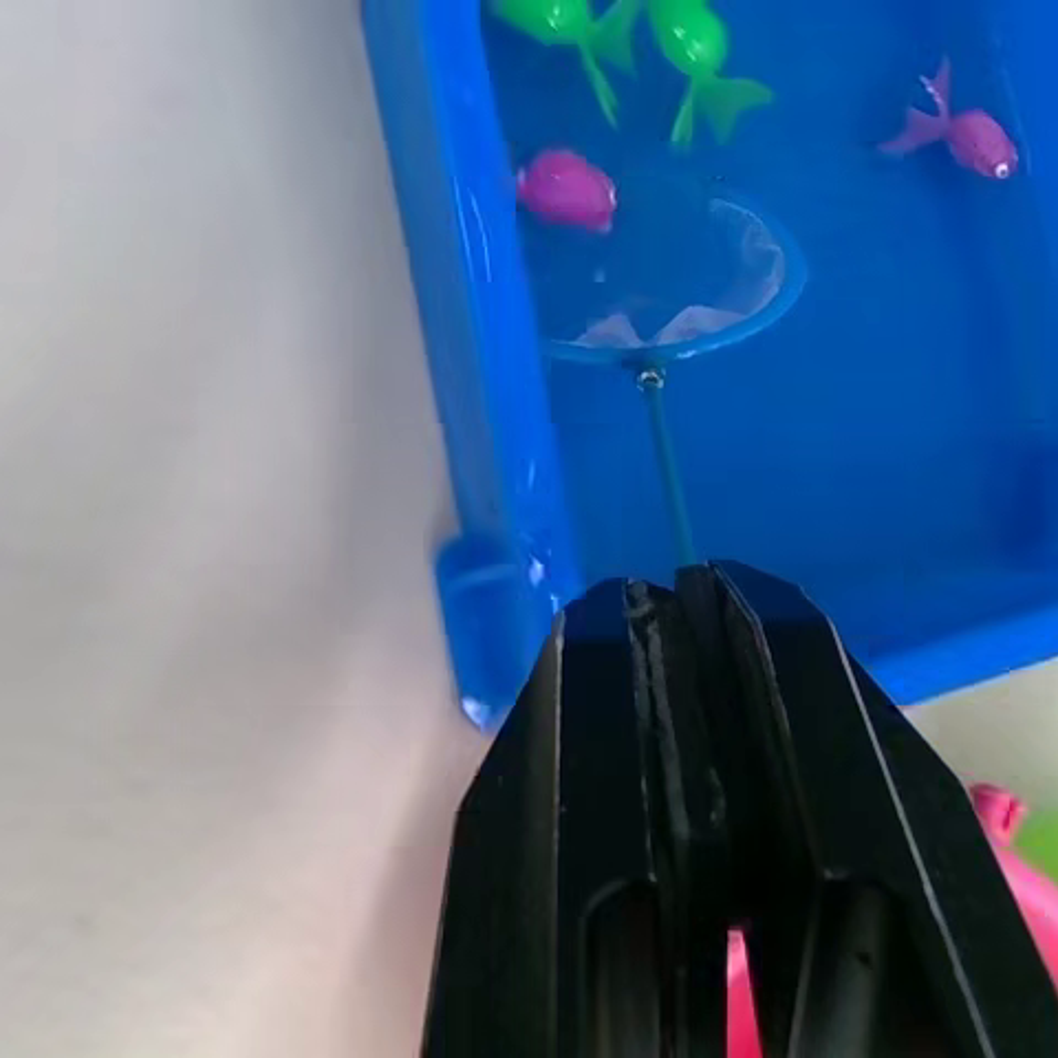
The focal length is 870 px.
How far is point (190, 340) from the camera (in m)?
0.180
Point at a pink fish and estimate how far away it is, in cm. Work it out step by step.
Pixel: (563, 188)
Edge pixels: (555, 224), (578, 155)
Apparent size = sqrt((578 - 555)^2 + (224 - 155)^2) = 73 px
Actual size ≈ 1.7 cm
Depth = focal length * actual size / apparent size = 870 * 1.7 / 73 = 20.3 cm
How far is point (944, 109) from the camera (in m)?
0.253
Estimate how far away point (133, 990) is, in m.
0.166
